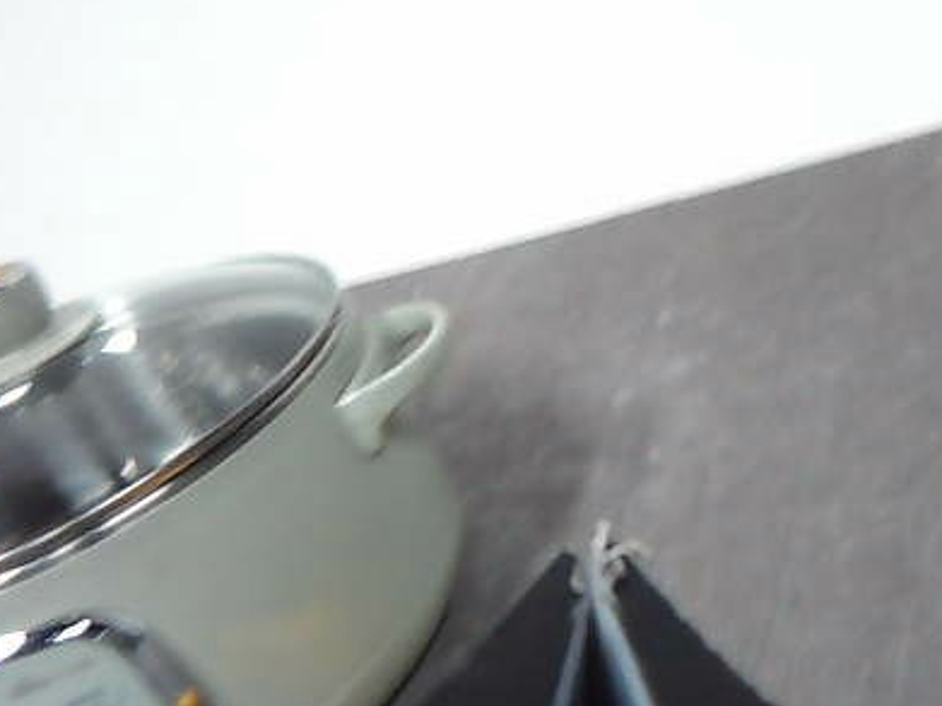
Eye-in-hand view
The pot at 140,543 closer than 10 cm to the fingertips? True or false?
False
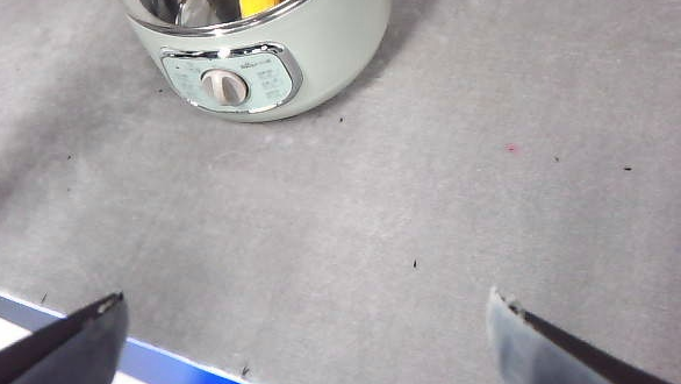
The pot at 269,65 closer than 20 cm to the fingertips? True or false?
False
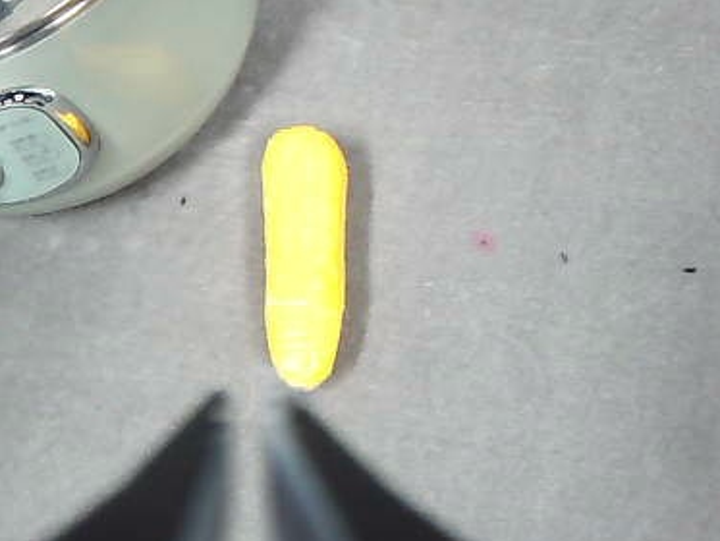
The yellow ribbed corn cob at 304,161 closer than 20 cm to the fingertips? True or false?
False
